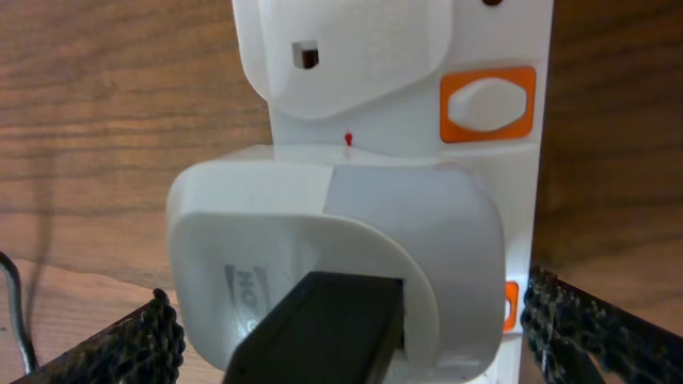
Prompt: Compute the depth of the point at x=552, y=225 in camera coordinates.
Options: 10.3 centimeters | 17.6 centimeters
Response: 10.3 centimeters

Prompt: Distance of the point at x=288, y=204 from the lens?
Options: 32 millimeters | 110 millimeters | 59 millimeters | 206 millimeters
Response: 59 millimeters

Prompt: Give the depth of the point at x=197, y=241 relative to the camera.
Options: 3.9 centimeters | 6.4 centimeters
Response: 6.4 centimeters

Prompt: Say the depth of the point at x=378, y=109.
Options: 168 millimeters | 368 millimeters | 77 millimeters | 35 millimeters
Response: 77 millimeters

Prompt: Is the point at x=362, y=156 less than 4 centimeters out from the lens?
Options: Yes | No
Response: No

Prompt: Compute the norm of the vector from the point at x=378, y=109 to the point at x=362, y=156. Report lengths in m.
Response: 0.012 meters.

